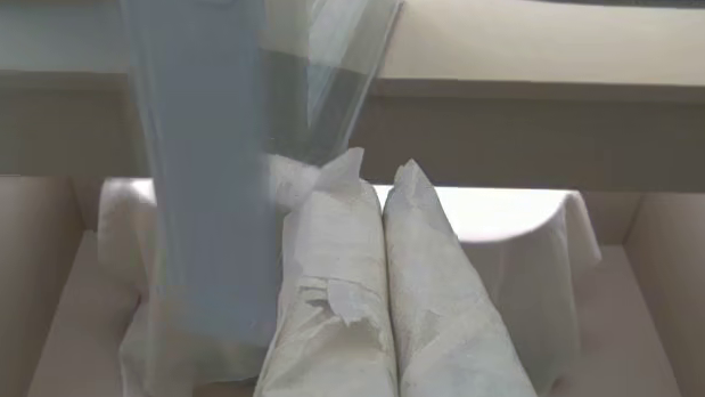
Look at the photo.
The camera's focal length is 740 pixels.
Work out how far the spot at column 483, row 153 is from the camera's viewpoint.
0.577 m
Please tell me the depth of the spot at column 164, row 362 as seen from the camera.
0.857 m
Estimate the real-world distance between the spot at column 609, row 256 and the spot at column 483, row 153.
0.636 m
Is the spot at column 480, row 232 more distant from the camera than 0.41 m? (yes/no)
yes
